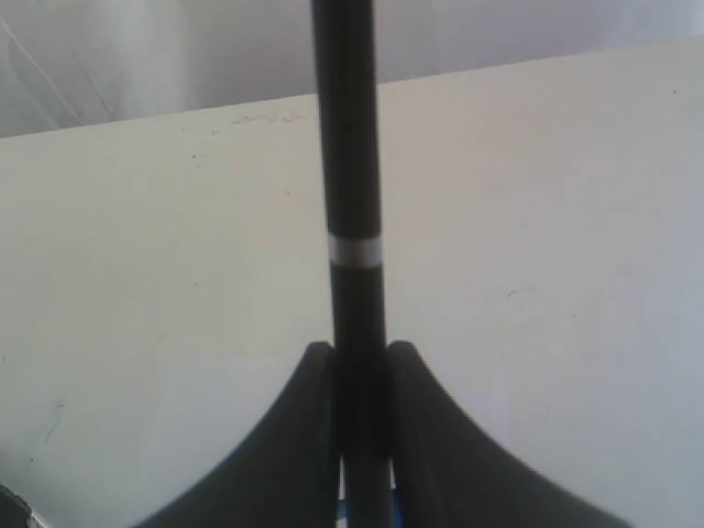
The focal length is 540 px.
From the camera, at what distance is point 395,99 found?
497 mm

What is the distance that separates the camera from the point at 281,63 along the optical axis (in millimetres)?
609

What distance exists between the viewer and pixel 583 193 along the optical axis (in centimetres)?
38.0

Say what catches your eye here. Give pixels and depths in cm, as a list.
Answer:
- handle (347, 165): 9.1 cm

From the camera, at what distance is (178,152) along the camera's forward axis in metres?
0.515

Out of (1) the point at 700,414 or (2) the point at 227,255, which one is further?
(2) the point at 227,255

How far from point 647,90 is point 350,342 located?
430 millimetres

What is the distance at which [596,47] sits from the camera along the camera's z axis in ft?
1.860

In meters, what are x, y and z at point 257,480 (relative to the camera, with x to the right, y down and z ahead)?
(-0.012, 0.031, 0.070)

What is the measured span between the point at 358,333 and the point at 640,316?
271 mm

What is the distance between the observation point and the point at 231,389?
338mm

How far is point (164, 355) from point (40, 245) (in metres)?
0.188

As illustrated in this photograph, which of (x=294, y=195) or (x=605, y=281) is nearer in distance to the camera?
(x=605, y=281)

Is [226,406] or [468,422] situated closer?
[468,422]

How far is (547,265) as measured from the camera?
34.8cm

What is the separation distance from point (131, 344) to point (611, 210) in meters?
0.339

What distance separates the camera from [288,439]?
0.264 feet

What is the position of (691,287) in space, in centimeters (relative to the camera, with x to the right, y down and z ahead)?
(19.8, 2.8, 31.8)
